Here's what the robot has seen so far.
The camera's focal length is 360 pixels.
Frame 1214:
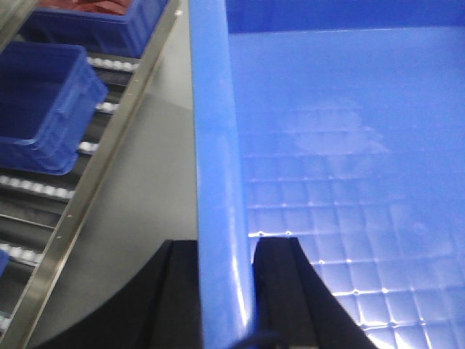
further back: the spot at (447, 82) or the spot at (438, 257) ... spot at (447, 82)
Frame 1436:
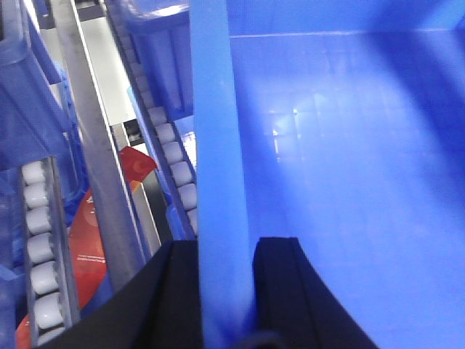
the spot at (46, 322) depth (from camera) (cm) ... 36.6
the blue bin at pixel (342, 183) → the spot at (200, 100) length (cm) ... 20.1
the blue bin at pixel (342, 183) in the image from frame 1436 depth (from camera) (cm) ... 28.8
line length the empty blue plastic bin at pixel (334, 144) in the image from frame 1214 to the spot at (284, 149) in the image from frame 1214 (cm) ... 4.0
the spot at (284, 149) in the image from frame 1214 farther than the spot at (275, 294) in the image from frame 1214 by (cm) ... 21.4
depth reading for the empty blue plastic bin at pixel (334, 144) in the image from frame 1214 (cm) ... 28.6
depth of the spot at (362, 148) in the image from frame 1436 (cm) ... 30.1
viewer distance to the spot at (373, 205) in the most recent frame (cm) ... 28.2
